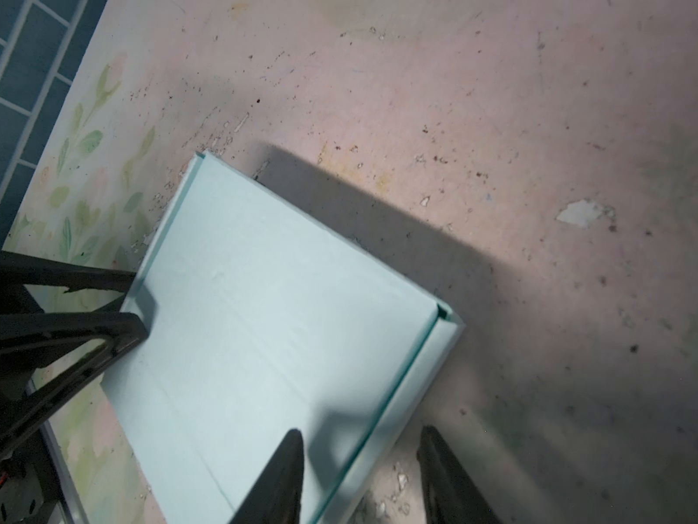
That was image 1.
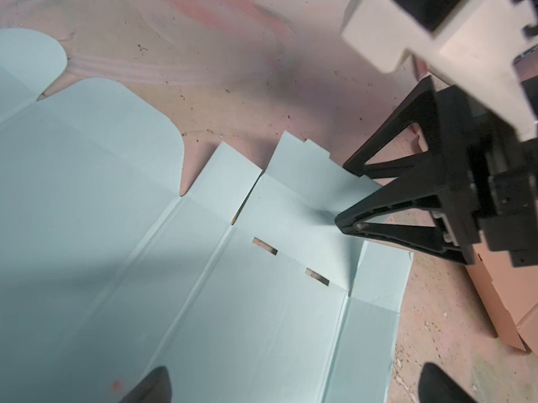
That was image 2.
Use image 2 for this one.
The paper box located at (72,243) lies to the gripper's left.
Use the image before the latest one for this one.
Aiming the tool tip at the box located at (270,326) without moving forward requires 3.3 centimeters to the left and 1.7 centimeters up.
